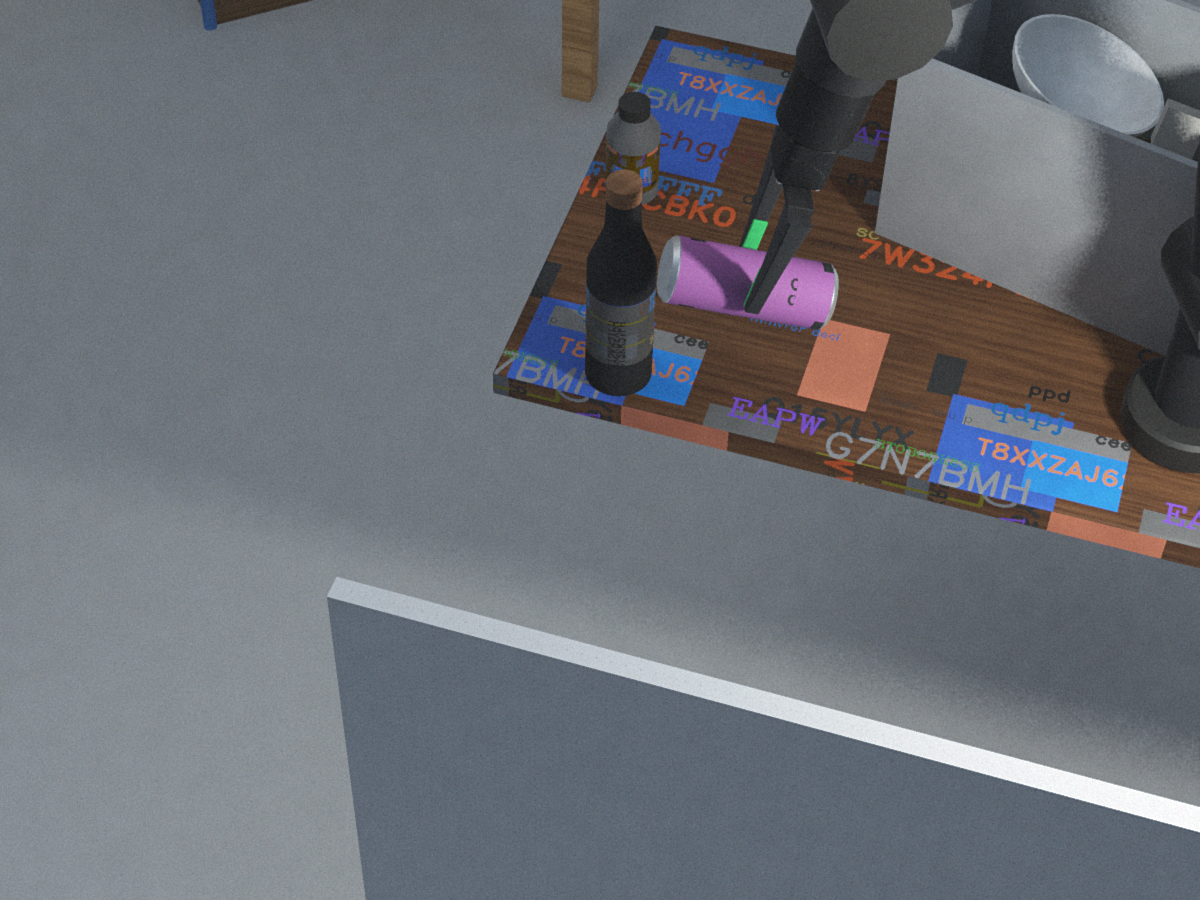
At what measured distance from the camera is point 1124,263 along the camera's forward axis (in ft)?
6.629

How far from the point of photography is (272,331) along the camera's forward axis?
325.0 cm

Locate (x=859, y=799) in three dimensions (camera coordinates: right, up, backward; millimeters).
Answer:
(197, -265, -1728)

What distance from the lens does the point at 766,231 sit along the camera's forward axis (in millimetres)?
2164

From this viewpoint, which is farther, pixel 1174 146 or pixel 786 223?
pixel 1174 146

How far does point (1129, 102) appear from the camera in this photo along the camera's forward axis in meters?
2.078

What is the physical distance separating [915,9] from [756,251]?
28.6 cm

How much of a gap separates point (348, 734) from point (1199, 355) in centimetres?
77.5

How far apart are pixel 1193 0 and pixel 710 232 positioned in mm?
1899

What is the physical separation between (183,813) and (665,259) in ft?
4.127

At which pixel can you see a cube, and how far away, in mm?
(1177, 129), 1977 mm

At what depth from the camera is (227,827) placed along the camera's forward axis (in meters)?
2.728

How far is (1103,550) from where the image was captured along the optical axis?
301.8cm

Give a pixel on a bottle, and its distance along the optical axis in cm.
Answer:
[635,142], 212.4 cm

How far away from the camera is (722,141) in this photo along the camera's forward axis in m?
2.244

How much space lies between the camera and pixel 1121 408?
201.4 cm

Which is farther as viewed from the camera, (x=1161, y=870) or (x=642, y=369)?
(x=642, y=369)

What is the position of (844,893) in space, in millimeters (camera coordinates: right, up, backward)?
(197, -357, -1837)

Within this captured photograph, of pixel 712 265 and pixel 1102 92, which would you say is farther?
pixel 1102 92
